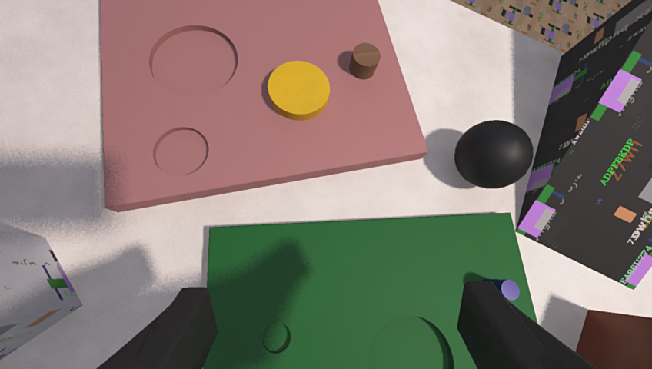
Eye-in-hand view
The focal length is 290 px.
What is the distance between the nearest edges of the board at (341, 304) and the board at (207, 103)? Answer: Approx. 0.7 in.
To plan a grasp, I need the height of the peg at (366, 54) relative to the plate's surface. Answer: Approx. 0.5 in.
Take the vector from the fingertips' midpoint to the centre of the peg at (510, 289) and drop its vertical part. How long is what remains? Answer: Approx. 3.7 in.
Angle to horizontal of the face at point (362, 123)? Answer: Approx. 0°.
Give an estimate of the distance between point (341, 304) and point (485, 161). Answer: Approx. 4.2 in.
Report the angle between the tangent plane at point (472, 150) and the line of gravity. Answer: Approx. 26°.
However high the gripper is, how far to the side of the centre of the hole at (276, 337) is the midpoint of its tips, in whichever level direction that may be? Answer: Approx. 1.1 in.
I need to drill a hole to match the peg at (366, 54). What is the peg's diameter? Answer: Approx. 0.7 in.
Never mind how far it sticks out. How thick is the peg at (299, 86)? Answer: Approx. 1.4 in.
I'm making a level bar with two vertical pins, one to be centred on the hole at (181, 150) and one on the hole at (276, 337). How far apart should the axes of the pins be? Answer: Approx. 4.3 in.
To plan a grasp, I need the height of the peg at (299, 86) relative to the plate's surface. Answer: Approx. 0.3 in.
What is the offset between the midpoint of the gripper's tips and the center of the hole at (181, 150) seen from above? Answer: Approx. 4.1 in.
